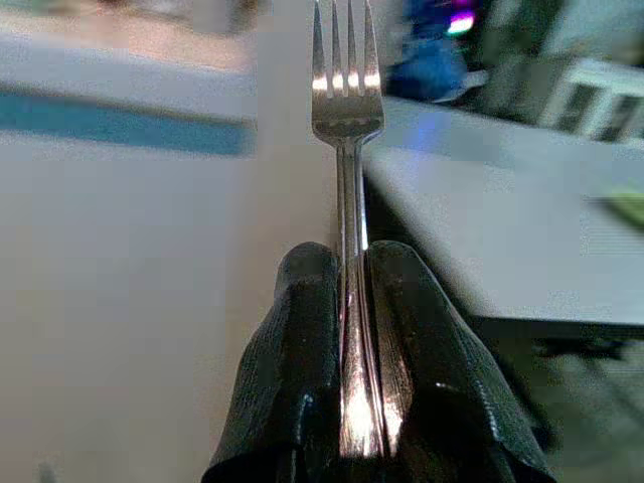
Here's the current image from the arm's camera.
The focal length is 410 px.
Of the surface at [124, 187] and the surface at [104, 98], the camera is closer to the surface at [104, 98].
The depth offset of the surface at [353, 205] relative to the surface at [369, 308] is 2cm.
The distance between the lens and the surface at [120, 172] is 36cm.
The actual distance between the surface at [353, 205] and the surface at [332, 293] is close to 4cm.
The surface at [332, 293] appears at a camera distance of 8cm.
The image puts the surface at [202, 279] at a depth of 43cm.
